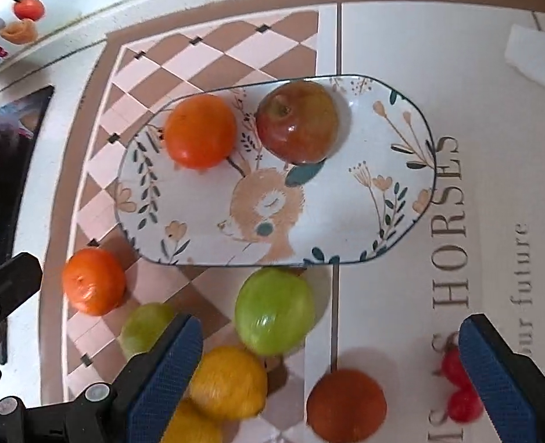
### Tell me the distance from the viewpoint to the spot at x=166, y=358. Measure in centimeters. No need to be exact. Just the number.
9

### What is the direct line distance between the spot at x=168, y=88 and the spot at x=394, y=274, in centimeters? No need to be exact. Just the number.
30

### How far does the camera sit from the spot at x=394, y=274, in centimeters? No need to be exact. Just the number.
26

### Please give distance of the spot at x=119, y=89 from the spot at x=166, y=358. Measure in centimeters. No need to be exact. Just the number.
40

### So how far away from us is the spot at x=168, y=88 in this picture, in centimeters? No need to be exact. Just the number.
37

